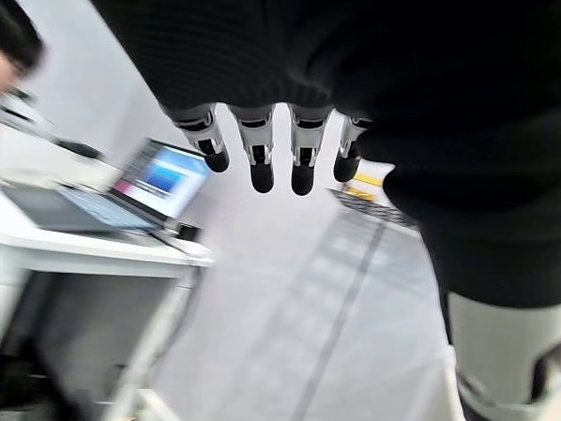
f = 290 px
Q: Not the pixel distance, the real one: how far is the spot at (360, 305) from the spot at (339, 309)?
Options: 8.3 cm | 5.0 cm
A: 5.0 cm
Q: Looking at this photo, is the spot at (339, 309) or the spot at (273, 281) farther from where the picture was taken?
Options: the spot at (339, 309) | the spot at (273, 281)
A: the spot at (273, 281)
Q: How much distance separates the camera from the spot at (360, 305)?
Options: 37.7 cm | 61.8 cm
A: 61.8 cm
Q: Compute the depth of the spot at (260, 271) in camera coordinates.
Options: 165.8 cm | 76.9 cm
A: 76.9 cm
